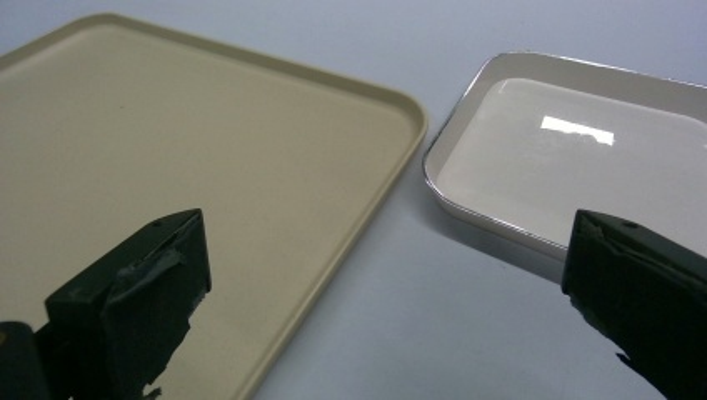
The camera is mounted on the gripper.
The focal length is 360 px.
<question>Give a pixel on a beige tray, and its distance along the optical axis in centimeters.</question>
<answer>x=167, y=142, 24.6 centimetres</answer>
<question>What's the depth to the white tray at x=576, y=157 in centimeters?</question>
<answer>20.8</answer>
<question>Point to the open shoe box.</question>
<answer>Not in this picture.</answer>
